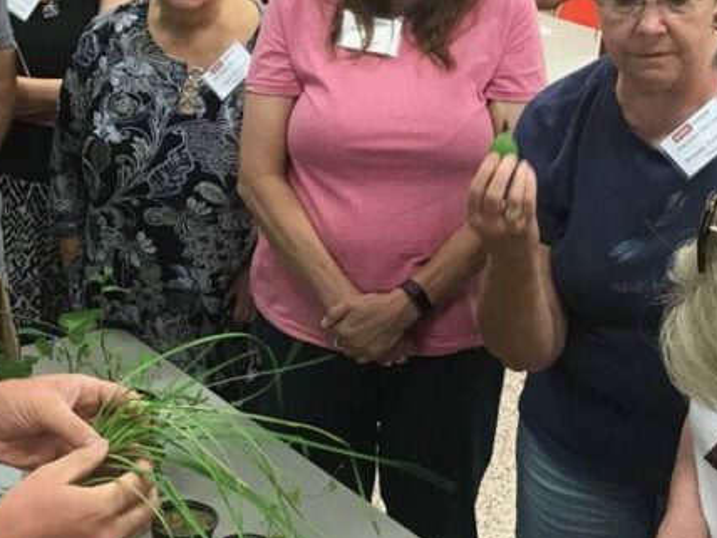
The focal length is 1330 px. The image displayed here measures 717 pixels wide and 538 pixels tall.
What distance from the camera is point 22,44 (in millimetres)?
3110

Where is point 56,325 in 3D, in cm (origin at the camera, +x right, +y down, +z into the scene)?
(-63, 12, 270)

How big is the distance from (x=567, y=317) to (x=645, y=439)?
221mm

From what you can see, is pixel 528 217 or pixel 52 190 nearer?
pixel 528 217

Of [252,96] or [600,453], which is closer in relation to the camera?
[600,453]

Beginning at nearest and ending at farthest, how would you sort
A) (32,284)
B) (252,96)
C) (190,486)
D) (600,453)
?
1. (190,486)
2. (600,453)
3. (252,96)
4. (32,284)

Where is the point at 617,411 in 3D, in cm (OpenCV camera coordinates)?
(39, 22, 204)

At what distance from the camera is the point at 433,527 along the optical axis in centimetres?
248

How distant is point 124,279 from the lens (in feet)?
8.71

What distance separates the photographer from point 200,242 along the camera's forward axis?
2608 mm

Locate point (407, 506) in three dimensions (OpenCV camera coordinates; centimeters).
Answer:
(9, 45, 249)

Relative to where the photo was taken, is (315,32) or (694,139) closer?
(694,139)

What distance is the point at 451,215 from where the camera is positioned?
240 centimetres

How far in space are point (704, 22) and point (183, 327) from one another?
1178 mm

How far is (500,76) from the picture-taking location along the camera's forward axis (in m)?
2.41

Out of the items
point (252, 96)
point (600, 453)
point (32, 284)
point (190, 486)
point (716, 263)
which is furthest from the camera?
point (32, 284)

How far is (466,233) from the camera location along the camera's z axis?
2.34 m

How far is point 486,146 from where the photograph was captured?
2.37m

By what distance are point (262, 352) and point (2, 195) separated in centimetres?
90

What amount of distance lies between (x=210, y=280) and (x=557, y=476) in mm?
848

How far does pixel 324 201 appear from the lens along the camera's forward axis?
2397mm

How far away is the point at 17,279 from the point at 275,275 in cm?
88

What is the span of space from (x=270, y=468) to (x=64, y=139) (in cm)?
132
